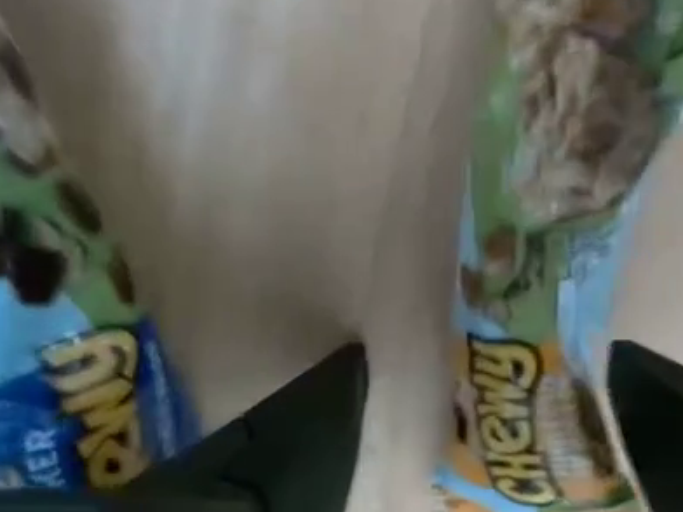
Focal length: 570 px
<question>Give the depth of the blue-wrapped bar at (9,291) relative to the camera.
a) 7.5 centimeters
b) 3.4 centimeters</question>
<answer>a</answer>
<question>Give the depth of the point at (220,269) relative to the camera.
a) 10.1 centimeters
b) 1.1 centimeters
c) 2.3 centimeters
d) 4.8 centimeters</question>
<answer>a</answer>
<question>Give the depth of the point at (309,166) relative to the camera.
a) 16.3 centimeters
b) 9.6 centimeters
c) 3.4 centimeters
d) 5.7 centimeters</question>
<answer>b</answer>
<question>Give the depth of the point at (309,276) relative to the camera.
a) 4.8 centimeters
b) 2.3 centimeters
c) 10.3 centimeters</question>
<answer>c</answer>
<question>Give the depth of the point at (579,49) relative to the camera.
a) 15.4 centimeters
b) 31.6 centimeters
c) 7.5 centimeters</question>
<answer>c</answer>
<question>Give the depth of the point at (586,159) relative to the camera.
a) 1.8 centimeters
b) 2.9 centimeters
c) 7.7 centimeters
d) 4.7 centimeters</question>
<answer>c</answer>
